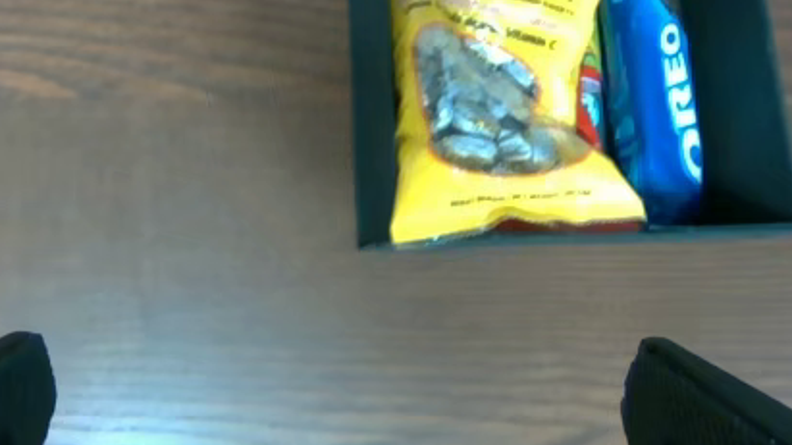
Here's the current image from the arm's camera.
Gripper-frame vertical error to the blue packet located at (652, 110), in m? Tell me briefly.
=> It's 0.055 metres down in the gripper's frame.
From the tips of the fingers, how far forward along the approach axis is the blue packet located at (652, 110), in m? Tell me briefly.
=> Roughly 0.233 metres ahead of the tips.
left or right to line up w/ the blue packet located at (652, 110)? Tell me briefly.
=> For the blue packet located at (652, 110), it's right.
